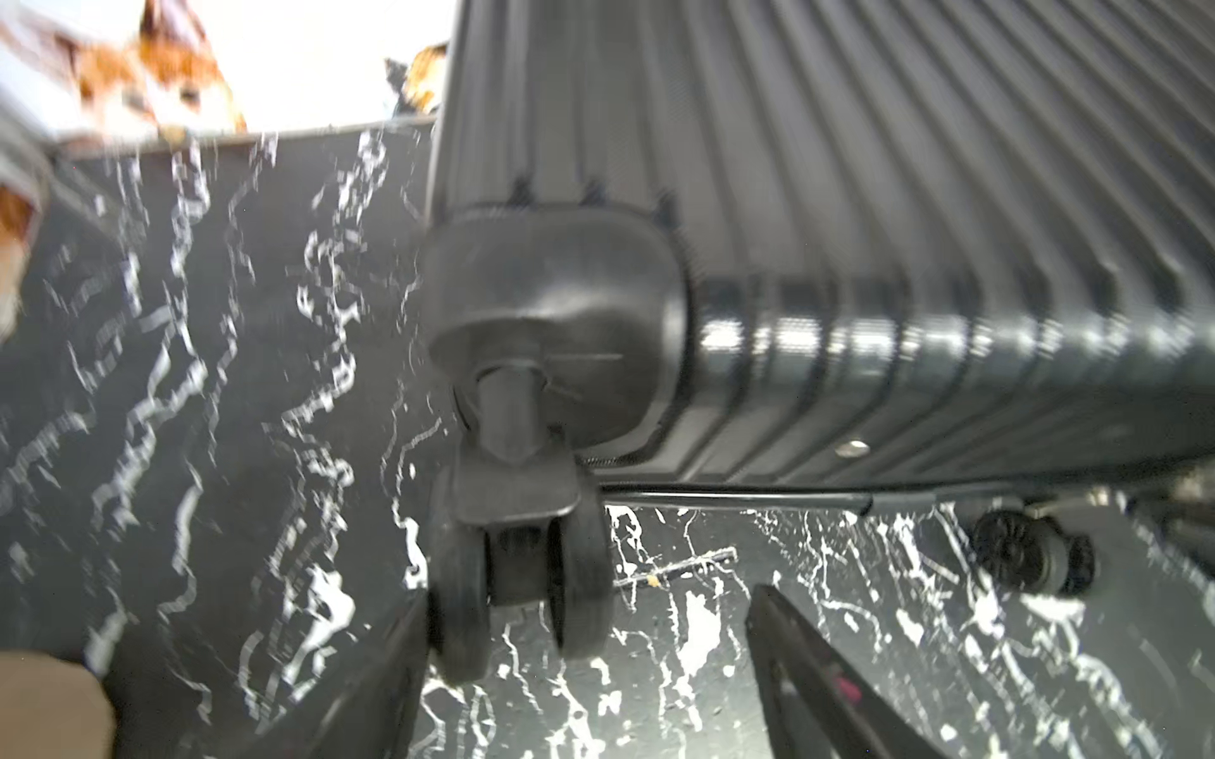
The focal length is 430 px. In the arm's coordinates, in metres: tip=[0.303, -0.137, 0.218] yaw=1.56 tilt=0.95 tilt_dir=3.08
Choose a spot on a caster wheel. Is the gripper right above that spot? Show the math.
Caster wheel: at (457, 541)
Going straight down, the gripper lands at: (597, 611)
Error right in the picture ≈ -0.030 m
Error up in the picture ≈ 0.012 m
Picture right, in the arm's axes = (cos(yaw), sin(yaw)) = (cos(1.56), sin(1.56)) = (0.011, 1.000)
Picture up, in the arm's axes = (-sin(yaw), cos(yaw)) = (-1.000, 0.011)
Move = error right × picture right + error up × picture up = -0.030 × (0.011, 1.000) + 0.012 × (-1.000, 0.011) = (-0.012, -0.030) m
Goal = tip + move = (0.303, -0.137) + (-0.012, -0.030) = (0.291, -0.167) m
Distance to move = √((-0.012)² + (-0.030)²) = 0.032 m
Lined up (within 0.02 m)? 0.032 ≥ 0.02, so no
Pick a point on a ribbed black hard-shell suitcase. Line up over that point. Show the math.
Ribbed black hard-shell suitcase: at (917, 185)
Going straight down, the gripper lands at: (597, 611)
Error right in the picture ≈ 0.092 m
Error up in the picture ≈ 0.103 m
Picture right, in the arm's axes = (cos(yaw), sin(yaw)) = (cos(1.56), sin(1.56)) = (0.011, 1.000)
Picture up, in the arm's axes = (-sin(yaw), cos(yaw)) = (-1.000, 0.011)
Move = error right × picture right + error up × picture up = 0.092 × (0.011, 1.000) + 0.103 × (-1.000, 0.011) = (-0.102, 0.093) m
Goal = tip + move = (0.303, -0.137) + (-0.102, 0.093) = (0.201, -0.044) m
Distance to move = √((-0.102)² + 0.093²) = 0.138 m
Lined up already (within 0.02 m)? 0.138 ≥ 0.02, so no
